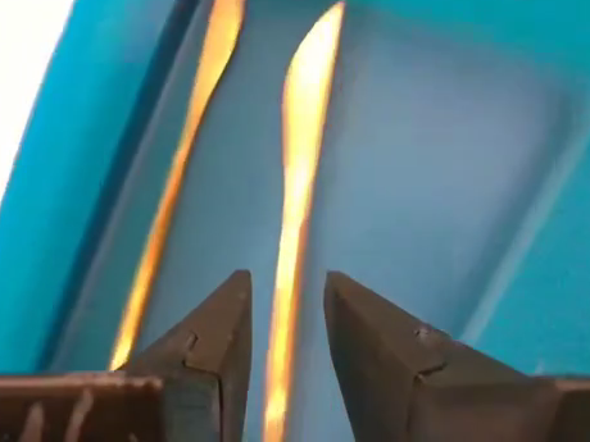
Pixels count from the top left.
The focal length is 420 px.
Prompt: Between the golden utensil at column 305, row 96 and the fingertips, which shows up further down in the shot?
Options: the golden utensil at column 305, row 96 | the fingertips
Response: the fingertips

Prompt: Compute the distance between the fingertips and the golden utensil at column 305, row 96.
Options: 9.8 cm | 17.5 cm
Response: 9.8 cm

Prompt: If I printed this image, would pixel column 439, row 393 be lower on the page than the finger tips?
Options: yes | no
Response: yes

